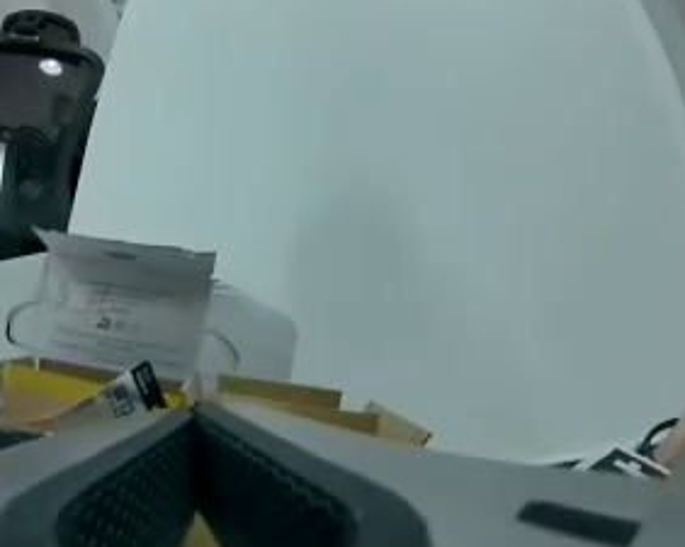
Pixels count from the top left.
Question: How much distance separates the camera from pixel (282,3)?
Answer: approx. 59.7 cm

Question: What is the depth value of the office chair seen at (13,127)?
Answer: approx. 72.9 cm

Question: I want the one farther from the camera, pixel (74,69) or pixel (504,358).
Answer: pixel (74,69)

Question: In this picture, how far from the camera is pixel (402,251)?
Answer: approx. 58.1 cm

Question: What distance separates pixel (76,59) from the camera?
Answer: approx. 84.1 cm

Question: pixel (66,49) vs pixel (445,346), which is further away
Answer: pixel (66,49)

